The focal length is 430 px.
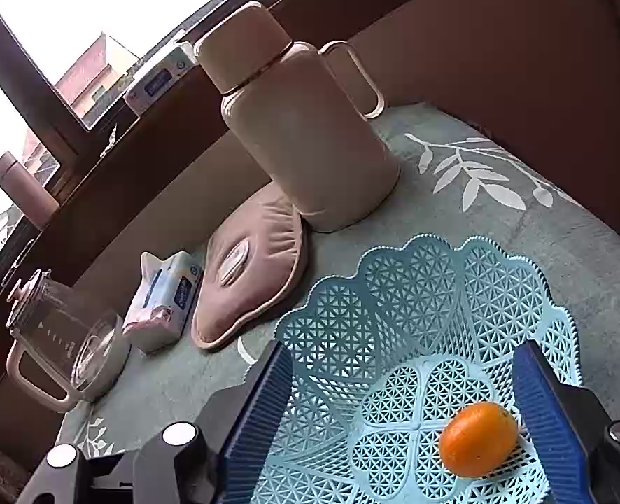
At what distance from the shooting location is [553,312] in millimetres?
182

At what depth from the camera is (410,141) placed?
490 millimetres

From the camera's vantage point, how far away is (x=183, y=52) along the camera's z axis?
59.9 cm

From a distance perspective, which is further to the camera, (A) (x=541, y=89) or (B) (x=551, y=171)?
(B) (x=551, y=171)

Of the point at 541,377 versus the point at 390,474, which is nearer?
the point at 541,377

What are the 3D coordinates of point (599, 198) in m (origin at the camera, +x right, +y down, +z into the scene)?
(0.640, -0.120, 0.801)

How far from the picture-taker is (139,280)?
2.541 feet

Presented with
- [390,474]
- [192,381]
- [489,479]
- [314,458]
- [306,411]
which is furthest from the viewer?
[192,381]

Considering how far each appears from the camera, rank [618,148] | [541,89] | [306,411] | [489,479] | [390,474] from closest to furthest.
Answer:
[489,479], [390,474], [306,411], [541,89], [618,148]

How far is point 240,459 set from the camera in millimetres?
83

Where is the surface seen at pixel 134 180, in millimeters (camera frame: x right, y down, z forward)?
(-303, -116, 686)

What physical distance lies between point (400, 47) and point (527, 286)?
0.55 meters

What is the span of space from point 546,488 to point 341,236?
34.1 centimetres

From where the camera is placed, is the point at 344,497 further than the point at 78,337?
No

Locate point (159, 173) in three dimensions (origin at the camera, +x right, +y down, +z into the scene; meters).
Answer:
(-0.257, -0.128, 0.686)

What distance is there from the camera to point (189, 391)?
0.44m

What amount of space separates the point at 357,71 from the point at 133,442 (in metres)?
0.50

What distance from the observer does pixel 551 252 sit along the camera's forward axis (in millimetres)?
253

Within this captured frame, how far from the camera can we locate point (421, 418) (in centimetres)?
24.2

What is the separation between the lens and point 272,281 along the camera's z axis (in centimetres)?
42.2

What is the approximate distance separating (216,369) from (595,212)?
861mm

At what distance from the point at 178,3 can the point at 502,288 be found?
0.77m

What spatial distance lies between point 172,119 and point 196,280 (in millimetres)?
258
